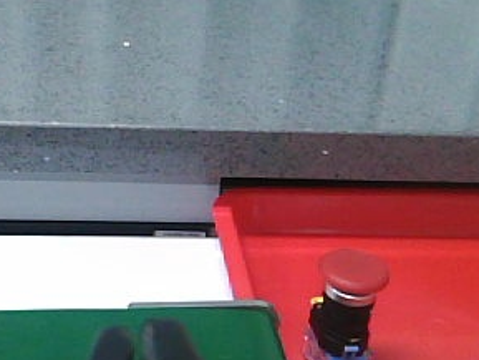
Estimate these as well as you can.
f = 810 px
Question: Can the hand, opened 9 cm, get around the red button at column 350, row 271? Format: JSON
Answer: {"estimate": true}

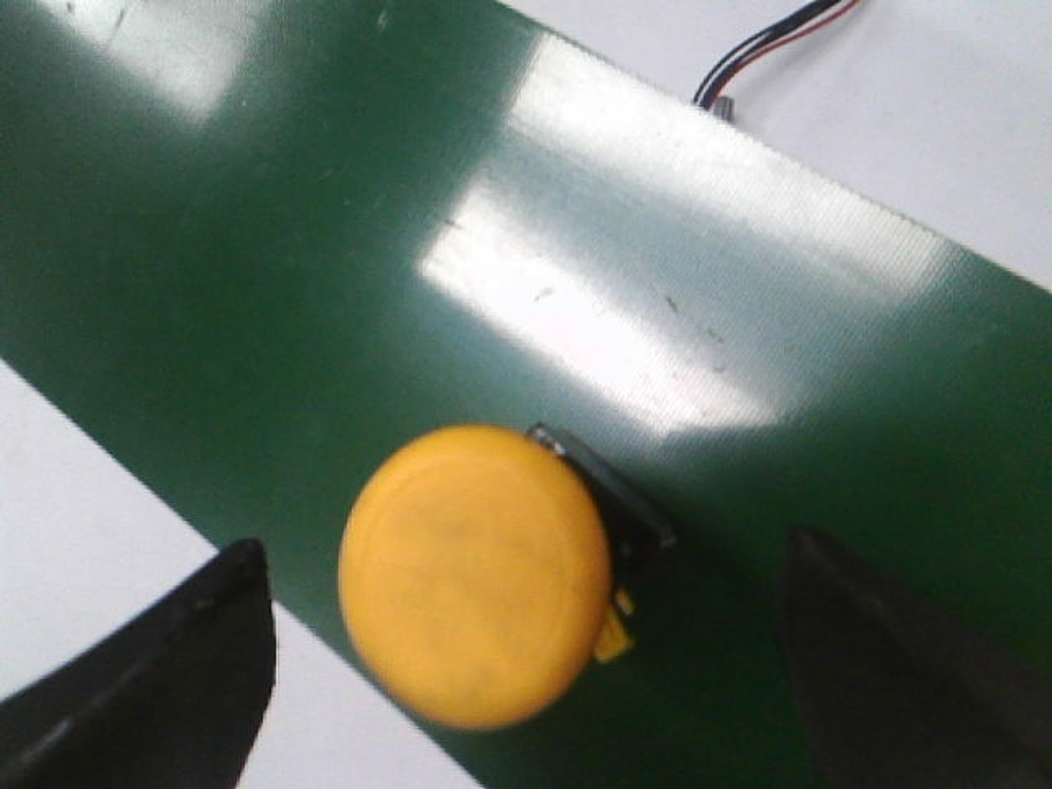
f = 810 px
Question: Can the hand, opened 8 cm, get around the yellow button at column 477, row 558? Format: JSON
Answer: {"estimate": true}

